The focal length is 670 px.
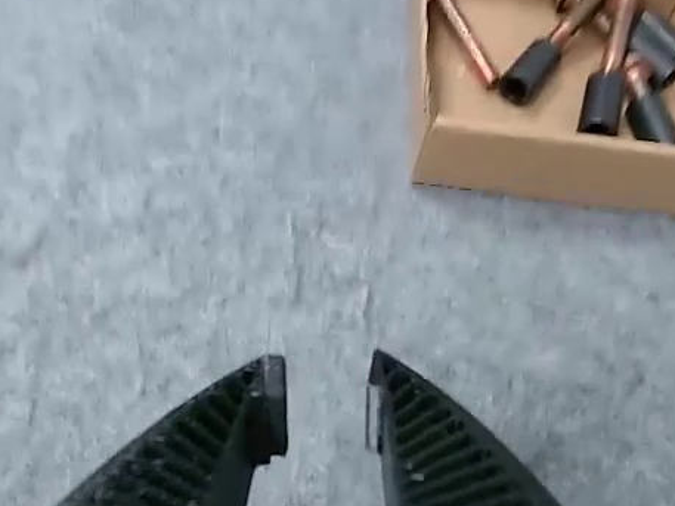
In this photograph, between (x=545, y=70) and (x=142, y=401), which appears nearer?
(x=142, y=401)

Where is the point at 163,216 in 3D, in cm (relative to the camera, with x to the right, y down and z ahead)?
(-7.3, -1.5, 27.7)

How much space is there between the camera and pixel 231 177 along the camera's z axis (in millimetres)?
290

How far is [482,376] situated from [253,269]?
0.317ft

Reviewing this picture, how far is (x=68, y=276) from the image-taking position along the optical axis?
0.849 feet

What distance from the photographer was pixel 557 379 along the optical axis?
0.25 m

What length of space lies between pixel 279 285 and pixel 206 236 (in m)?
0.04

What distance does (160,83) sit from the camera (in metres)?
0.32

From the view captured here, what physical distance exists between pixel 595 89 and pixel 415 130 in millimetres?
88

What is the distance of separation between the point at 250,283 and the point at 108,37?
6.37 inches

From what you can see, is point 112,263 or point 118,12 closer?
point 112,263

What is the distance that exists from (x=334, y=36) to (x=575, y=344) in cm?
19.1

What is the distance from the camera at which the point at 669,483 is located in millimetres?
230

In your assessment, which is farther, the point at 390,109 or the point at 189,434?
the point at 390,109

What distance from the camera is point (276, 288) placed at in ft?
0.86

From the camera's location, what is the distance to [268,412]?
0.12 metres

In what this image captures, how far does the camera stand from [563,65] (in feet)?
1.11

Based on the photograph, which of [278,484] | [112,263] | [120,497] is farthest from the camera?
[112,263]

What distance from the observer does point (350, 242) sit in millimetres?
276

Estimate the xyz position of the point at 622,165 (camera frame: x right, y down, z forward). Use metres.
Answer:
(0.113, -0.034, 0.272)

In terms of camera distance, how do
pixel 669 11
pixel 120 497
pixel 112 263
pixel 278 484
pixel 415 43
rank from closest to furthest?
pixel 120 497
pixel 278 484
pixel 112 263
pixel 415 43
pixel 669 11

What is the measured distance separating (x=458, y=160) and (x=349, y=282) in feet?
0.23

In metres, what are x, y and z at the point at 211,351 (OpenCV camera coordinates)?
(-0.046, 0.037, 0.245)
